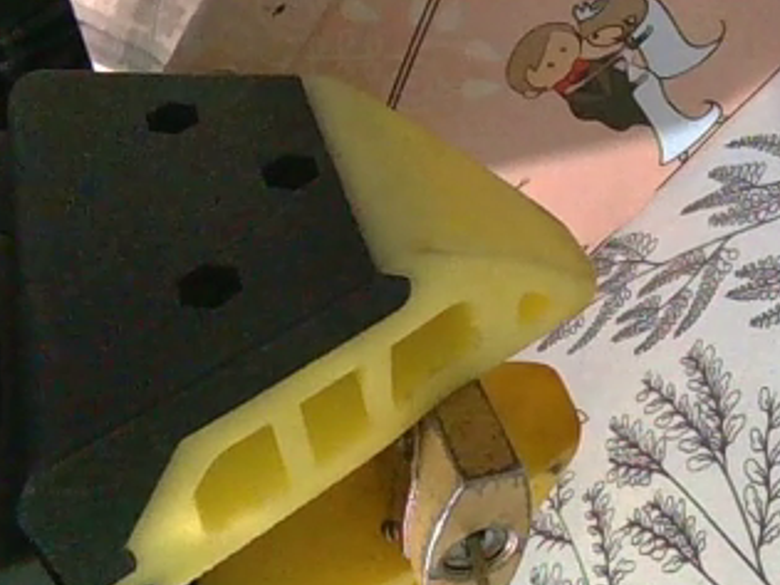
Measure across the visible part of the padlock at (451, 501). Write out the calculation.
Real span ≈ 1.4 cm
Endpoints: (407, 501), (533, 501)
Span in pixels = 533 - 407 = 126 px
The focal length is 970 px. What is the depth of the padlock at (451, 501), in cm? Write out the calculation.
Distance from the camera = focal length × real span / span in pixels = 970 × 1.4 / 126 = 10.8 cm
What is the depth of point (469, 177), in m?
0.109
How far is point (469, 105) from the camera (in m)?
0.161
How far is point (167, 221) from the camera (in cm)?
9.4
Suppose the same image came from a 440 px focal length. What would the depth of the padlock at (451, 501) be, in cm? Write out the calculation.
Distance from the camera = focal length × real span / span in pixels = 440 × 1.4 / 126 = 4.9 cm
